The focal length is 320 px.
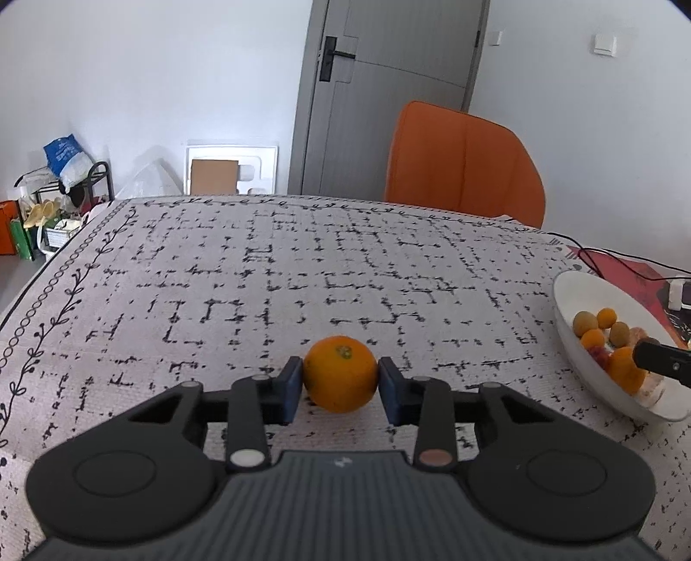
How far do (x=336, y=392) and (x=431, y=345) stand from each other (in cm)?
10.4

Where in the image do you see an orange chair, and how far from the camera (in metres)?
(462, 160), 0.678 metres

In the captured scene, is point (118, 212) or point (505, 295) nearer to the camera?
point (505, 295)

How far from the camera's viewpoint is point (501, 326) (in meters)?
0.244

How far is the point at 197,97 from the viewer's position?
46.96 inches

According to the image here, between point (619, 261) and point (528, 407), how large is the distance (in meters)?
0.680

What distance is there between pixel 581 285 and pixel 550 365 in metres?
0.125

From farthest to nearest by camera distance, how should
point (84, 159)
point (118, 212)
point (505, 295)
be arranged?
1. point (84, 159)
2. point (118, 212)
3. point (505, 295)

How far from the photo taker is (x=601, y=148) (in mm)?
695

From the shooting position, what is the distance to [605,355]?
7.61 inches

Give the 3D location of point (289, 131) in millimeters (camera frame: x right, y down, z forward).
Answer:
(-257, -747, 1388)

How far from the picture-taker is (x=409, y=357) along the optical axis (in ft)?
0.667

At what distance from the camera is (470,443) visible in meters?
0.155

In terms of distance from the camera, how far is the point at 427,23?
1.118 meters

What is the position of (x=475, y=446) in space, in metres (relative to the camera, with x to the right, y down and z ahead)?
(0.073, 0.088, 0.153)

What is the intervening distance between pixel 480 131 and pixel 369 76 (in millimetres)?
879

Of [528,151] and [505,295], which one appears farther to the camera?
[528,151]

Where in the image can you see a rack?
[65, 194]

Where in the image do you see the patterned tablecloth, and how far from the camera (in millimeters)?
[259,281], 245 millimeters

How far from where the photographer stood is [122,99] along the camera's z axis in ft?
3.561
